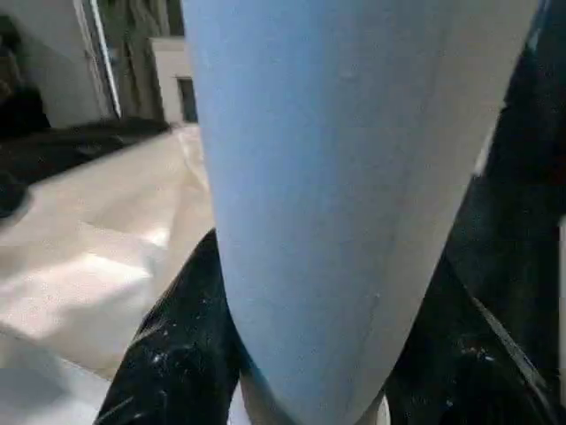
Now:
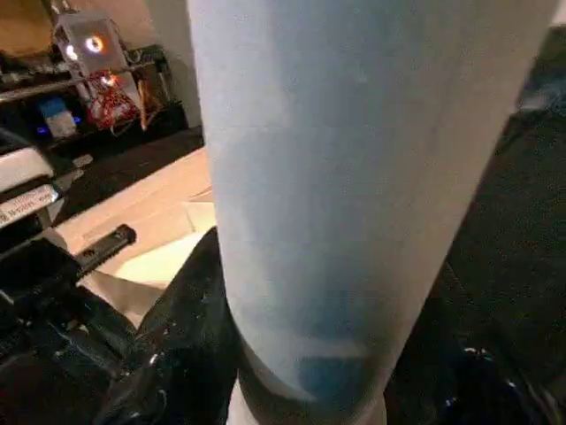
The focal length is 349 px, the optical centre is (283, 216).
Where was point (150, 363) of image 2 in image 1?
on the gripper
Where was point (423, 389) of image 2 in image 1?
on the gripper
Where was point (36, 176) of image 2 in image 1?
out of view
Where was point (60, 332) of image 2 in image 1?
out of view
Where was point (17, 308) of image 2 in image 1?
out of view
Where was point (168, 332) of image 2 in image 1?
on the gripper
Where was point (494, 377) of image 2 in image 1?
on the gripper
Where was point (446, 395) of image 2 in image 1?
on the gripper
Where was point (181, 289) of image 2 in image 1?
on the gripper
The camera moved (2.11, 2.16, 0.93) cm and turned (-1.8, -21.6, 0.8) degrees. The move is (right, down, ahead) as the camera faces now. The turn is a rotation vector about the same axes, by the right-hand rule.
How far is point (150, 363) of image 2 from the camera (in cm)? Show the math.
Same point in image 1: it moves with the camera, so can't triangulate
Depth by eye ≈ 5.9 cm
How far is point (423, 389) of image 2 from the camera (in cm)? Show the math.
Same point in image 1: it moves with the camera, so can't triangulate
Depth by eye ≈ 7.2 cm
